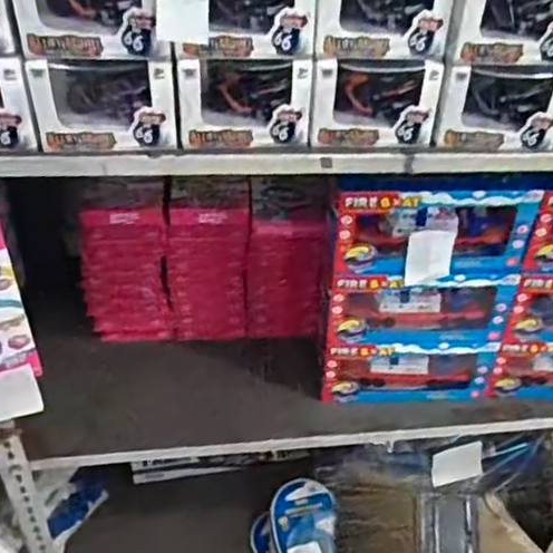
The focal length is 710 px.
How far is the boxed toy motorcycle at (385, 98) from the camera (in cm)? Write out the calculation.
Edge pixels: (313, 104), (437, 104)
Actual size ≈ 11.8 cm
Size in the image = 437 − 313 = 124 px
Distance = focal length × actual size / size in the image = 710 × 11.8 / 124 = 67.6 cm
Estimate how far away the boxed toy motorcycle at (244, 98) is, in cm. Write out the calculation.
Edge pixels: (179, 104), (309, 104)
Actual size ≈ 12.1 cm
Size in the image = 309 − 179 = 130 px
Distance = focal length × actual size / size in the image = 710 × 12.1 / 130 = 66.1 cm
